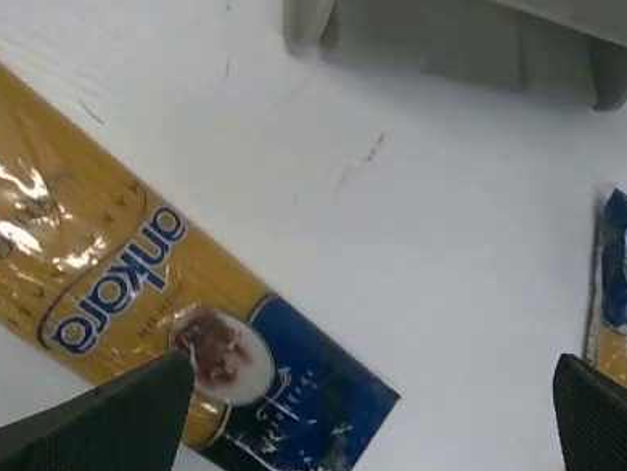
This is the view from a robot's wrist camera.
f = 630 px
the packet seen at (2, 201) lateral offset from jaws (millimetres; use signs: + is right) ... -145
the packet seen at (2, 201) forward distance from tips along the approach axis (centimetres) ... 9.6
